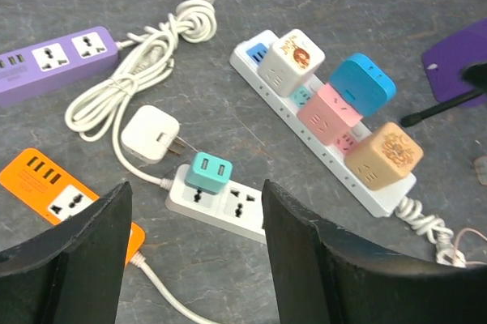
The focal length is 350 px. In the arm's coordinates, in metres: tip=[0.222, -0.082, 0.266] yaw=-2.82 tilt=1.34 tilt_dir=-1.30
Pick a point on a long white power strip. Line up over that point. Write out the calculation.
Long white power strip: at (379, 199)
Going straight down, the gripper lands at: (149, 268)
Error right in the image ≈ 0.283 m
Error up in the image ≈ 0.087 m
Image right, in the arm's axes = (cos(yaw), sin(yaw)) = (cos(-2.82), sin(-2.82)) = (-0.949, -0.316)
Image up, in the arm's axes = (-sin(yaw), cos(yaw)) = (0.316, -0.949)
Move = error right × image right + error up × image up = 0.283 × (-0.949, -0.316) + 0.087 × (0.316, -0.949) = (-0.241, -0.172) m
Target = tip + move = (0.222, -0.082) + (-0.241, -0.172) = (-0.019, -0.254) m
Distance to move = √((-0.241)² + (-0.172)²) = 0.296 m
Already lined up (within 0.02 m)? 0.296 ≥ 0.02, so no
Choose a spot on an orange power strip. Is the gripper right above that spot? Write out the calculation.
Orange power strip: at (60, 196)
Going straight down, the gripper lands at: (149, 268)
Error right in the image ≈ -0.096 m
Error up in the image ≈ 0.064 m
Image right, in the arm's axes = (cos(yaw), sin(yaw)) = (cos(-2.82), sin(-2.82)) = (-0.949, -0.316)
Image up, in the arm's axes = (-sin(yaw), cos(yaw)) = (0.316, -0.949)
Move = error right × image right + error up × image up = -0.096 × (-0.949, -0.316) + 0.064 × (0.316, -0.949) = (0.111, -0.030) m
Target = tip + move = (0.222, -0.082) + (0.111, -0.030) = (0.333, -0.112) m
Distance to move = √(0.111² + (-0.030)²) = 0.115 m
Lined up (within 0.02 m)? 0.115 ≥ 0.02, so no
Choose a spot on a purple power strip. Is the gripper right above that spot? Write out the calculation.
Purple power strip: at (48, 66)
Going straight down, the gripper lands at: (149, 268)
Error right in the image ≈ -0.136 m
Error up in the image ≈ 0.222 m
Image right, in the arm's axes = (cos(yaw), sin(yaw)) = (cos(-2.82), sin(-2.82)) = (-0.949, -0.316)
Image up, in the arm's axes = (-sin(yaw), cos(yaw)) = (0.316, -0.949)
Move = error right × image right + error up × image up = -0.136 × (-0.949, -0.316) + 0.222 × (0.316, -0.949) = (0.199, -0.168) m
Target = tip + move = (0.222, -0.082) + (0.199, -0.168) = (0.421, -0.250) m
Distance to move = √(0.199² + (-0.168)²) = 0.260 m
Lined up (within 0.02 m)? 0.260 ≥ 0.02, so no
